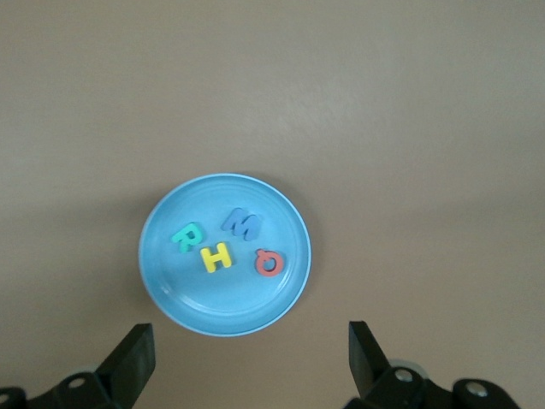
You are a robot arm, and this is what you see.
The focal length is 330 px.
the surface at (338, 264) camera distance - 423 mm
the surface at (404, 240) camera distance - 424 mm
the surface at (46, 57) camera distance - 361 mm
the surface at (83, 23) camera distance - 359 mm
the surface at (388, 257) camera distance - 426 mm
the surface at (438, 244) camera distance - 428 mm
